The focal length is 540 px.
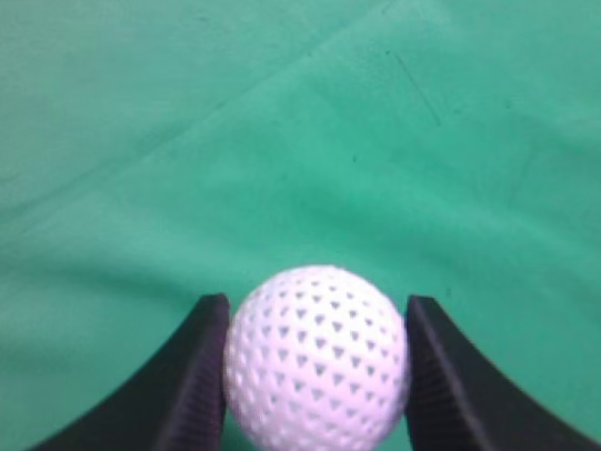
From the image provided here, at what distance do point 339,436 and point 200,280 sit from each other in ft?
0.368

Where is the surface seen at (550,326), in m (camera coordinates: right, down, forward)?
(0.103, 0.041, 0.228)

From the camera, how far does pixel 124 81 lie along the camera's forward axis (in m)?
0.187

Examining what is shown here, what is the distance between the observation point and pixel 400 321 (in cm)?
11.2

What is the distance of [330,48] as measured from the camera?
0.196 meters

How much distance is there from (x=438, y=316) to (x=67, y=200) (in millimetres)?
138

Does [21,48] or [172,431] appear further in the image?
[21,48]

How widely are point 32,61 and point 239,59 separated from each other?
0.068 metres

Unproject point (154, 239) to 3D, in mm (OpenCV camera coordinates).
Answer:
(-52, 5, 198)

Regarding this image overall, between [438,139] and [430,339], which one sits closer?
[430,339]

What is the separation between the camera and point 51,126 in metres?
0.186

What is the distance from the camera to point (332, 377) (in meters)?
0.100

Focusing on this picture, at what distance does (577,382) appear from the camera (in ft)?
0.770

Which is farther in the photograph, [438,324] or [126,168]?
[126,168]

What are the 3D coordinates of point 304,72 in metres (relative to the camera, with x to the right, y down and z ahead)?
(0.002, -0.056, 0.196)

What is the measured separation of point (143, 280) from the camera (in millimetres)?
200

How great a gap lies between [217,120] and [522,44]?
12.0 centimetres

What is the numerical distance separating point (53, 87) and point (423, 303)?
143mm

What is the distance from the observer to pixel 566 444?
0.070 metres

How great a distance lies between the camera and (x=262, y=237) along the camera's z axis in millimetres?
203

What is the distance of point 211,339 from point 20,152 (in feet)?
0.413

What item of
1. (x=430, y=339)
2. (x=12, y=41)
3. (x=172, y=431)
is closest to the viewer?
(x=172, y=431)

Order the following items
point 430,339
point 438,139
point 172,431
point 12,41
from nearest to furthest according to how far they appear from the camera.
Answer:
point 172,431, point 430,339, point 12,41, point 438,139
